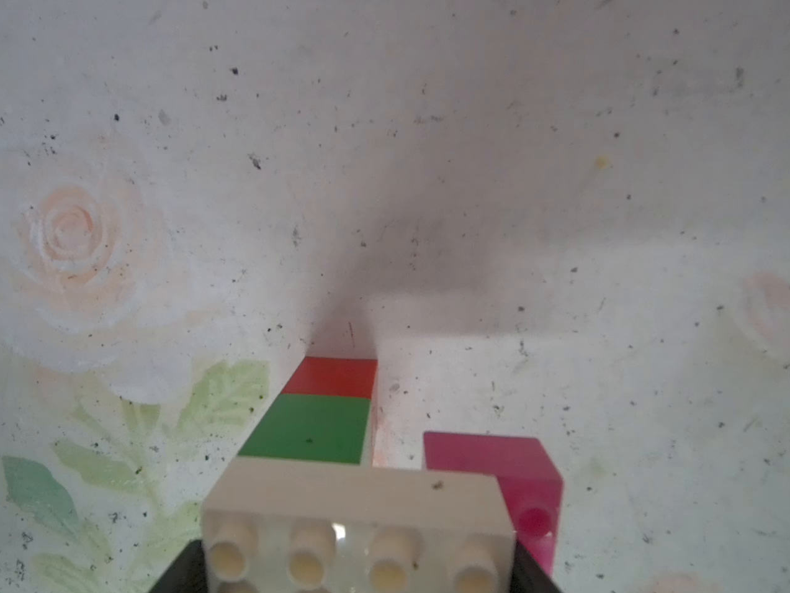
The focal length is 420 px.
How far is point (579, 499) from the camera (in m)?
0.180
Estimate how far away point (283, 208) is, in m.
0.167
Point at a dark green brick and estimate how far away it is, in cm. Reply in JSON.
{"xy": [309, 428], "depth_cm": 12.6}
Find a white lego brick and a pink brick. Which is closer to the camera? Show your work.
White lego brick: at (350, 555), depth ≈ 8.2 cm
Pink brick: at (533, 516), depth ≈ 11.6 cm
Comparison: 8.2 < 11.6
Closer: white lego brick
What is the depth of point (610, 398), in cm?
16.8
